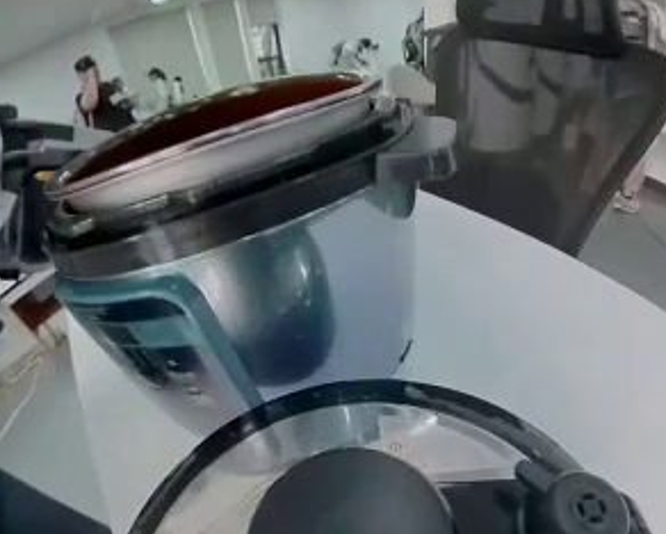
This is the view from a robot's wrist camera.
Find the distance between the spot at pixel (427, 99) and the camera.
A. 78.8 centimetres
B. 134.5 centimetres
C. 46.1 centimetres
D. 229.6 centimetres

D

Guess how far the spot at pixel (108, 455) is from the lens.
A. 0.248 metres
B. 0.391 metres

A

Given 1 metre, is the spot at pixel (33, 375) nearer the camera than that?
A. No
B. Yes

A

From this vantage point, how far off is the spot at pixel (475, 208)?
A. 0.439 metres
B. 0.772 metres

B

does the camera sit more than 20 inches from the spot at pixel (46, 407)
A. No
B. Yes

B

